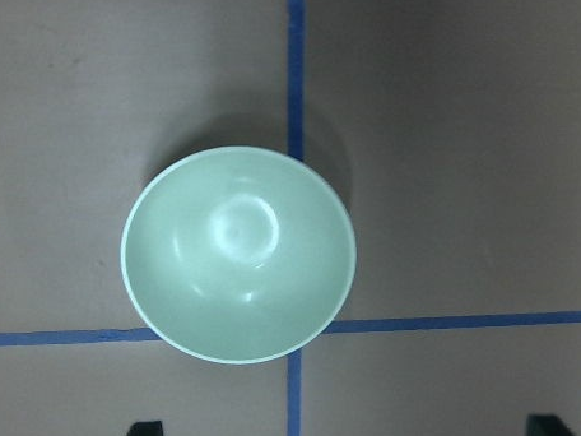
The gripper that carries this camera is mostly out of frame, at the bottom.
### Estimate the left/right move needed to align the gripper with the green bowl at (238, 251). Reply in plain English.
The lateral shift required before the jaws line up with the green bowl at (238, 251) is 52 millimetres left.

### Give the along-axis distance from the fingertip plane to the green bowl at (238, 251). Reply in plain English.
The green bowl at (238, 251) lies ahead of the gripper tips, along the gripper axis, by 236 millimetres.

